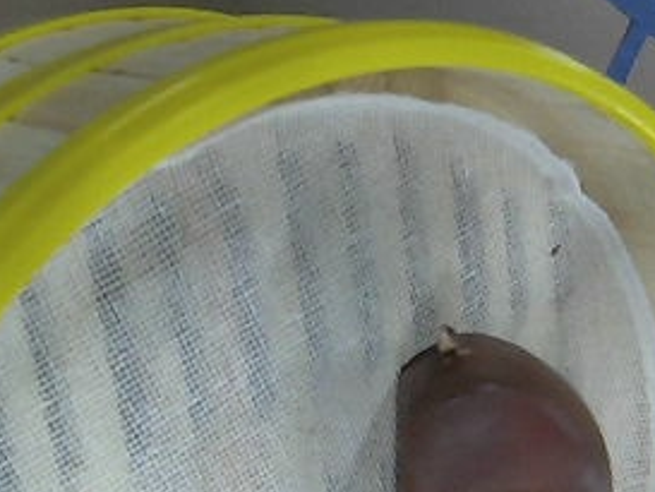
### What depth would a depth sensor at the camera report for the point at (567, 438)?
0.232 m

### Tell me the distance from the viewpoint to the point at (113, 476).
0.212 m

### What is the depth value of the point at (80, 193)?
0.160 m

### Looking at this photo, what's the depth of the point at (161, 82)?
0.172 m

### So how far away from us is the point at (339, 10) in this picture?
0.317 m

